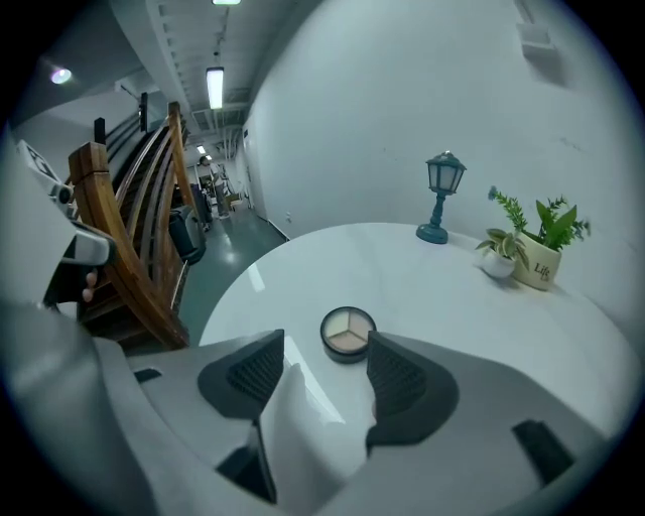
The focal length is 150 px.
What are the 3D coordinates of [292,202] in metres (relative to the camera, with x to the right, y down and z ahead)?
(-0.345, -0.557, 1.455)

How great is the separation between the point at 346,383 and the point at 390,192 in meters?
0.631

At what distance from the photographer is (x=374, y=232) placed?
35.1 cm

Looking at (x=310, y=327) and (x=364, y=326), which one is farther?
(x=310, y=327)

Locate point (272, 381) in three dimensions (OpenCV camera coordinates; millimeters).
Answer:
(-33, 76, 75)

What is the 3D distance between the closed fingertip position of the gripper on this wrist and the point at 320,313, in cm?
5.6

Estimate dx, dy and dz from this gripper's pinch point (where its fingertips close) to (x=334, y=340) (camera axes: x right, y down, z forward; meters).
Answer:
(0.013, 0.015, 0.010)

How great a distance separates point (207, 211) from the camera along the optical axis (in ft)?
9.681

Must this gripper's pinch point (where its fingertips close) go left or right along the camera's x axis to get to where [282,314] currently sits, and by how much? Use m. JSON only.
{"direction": "left", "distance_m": 0.043}

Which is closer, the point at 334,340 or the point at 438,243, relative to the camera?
the point at 334,340

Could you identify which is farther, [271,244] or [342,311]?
[271,244]

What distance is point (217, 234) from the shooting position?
2.491 meters

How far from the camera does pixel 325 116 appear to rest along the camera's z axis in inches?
27.24

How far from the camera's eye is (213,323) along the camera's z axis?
5.73 inches

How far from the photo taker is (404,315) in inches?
5.98

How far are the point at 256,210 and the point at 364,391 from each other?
386.6 cm

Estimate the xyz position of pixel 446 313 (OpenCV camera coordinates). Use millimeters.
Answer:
(140, 66, 146)

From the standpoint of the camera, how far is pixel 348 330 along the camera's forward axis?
12.4cm

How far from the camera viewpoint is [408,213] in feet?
1.715

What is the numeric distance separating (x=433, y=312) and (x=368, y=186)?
62.9cm

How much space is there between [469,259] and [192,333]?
1.519m

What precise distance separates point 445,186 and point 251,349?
37.4cm

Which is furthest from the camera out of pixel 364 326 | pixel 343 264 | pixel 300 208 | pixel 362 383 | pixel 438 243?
pixel 300 208

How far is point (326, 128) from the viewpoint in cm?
72.6

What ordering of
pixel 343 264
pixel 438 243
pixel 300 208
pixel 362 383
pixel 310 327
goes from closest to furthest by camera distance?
1. pixel 362 383
2. pixel 310 327
3. pixel 343 264
4. pixel 438 243
5. pixel 300 208

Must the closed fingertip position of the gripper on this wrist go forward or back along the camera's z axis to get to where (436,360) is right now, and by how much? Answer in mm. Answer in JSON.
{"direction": "back", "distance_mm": 56}

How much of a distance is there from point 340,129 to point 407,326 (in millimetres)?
892
